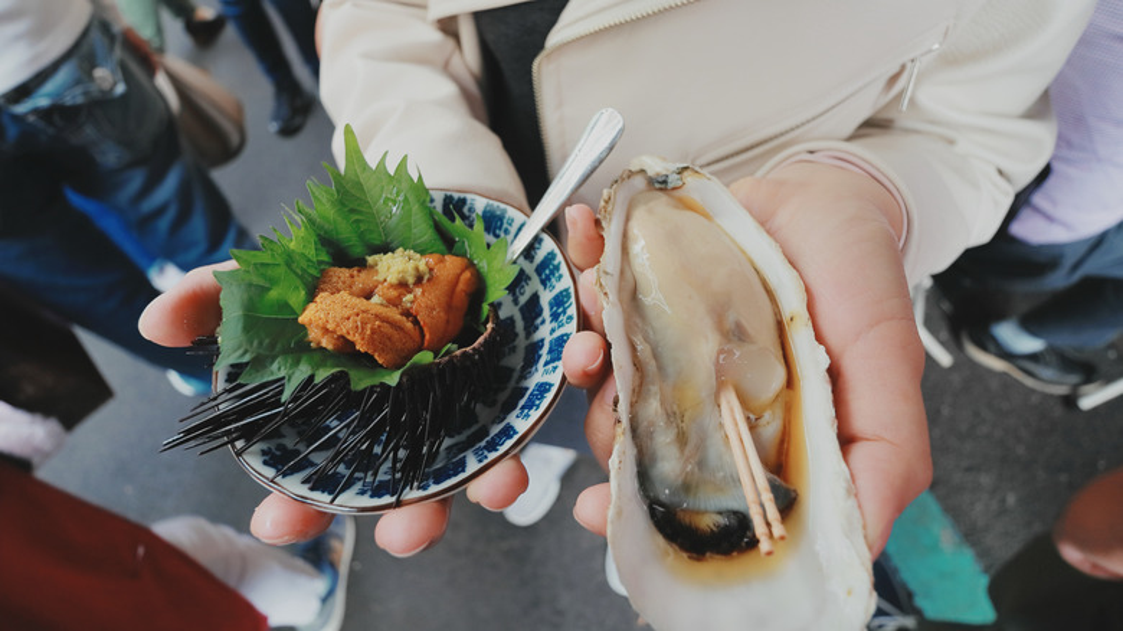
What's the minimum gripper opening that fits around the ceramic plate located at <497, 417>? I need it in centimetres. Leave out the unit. 11.9
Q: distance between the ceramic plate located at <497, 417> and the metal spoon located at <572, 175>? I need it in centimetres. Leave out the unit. 9.1
